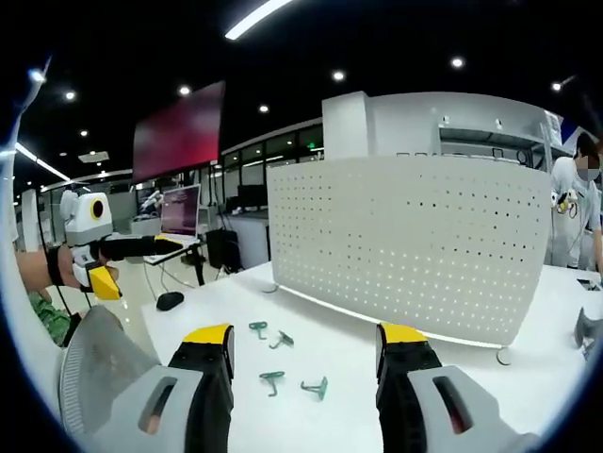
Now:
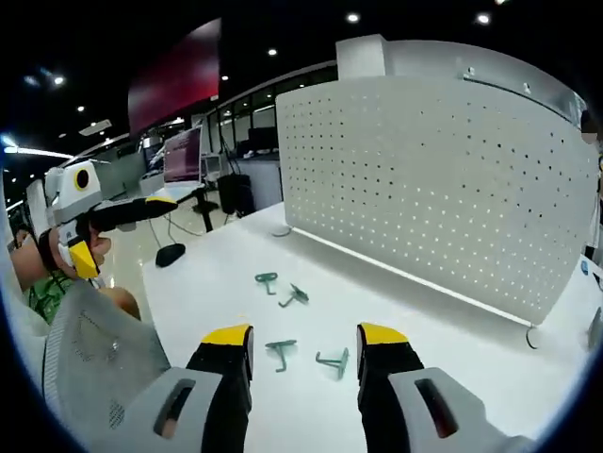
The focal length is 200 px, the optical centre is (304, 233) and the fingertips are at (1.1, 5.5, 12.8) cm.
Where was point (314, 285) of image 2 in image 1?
[299, 332]
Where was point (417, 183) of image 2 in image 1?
[392, 248]
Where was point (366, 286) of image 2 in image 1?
[345, 333]
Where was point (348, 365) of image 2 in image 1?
[328, 391]
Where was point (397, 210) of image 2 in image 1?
[375, 272]
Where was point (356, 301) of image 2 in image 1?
[336, 344]
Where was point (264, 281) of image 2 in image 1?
[256, 328]
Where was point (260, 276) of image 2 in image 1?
[252, 324]
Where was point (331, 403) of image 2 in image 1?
[314, 419]
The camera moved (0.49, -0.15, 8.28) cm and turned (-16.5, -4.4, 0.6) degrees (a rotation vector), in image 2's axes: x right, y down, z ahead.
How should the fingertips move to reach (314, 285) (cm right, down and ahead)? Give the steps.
Same point in image 1: (299, 332)
Lens distortion: too large to triangulate
Estimated depth ≈ 36.3 cm
Right of the camera ≈ 1.8 cm
Down from the camera ≈ 9.7 cm
From the fingertips = (right, down, depth) - fingertips = (1.8, 9.7, 36.3) - (1.1, 5.5, 12.8) = (0.7, 4.2, 23.5) cm
Between the fingers? no
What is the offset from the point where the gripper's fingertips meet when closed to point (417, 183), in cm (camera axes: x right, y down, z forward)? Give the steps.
Same point in image 1: (392, 248)
Lens distortion: too large to triangulate
Estimated depth ≈ 28.1 cm
Right of the camera ≈ 18.5 cm
Down from the camera ≈ -8.1 cm
From the fingertips = (right, down, depth) - fingertips = (18.5, -8.1, 28.1) - (1.1, 5.5, 12.8) = (17.4, -13.6, 15.3) cm
Between the fingers? no
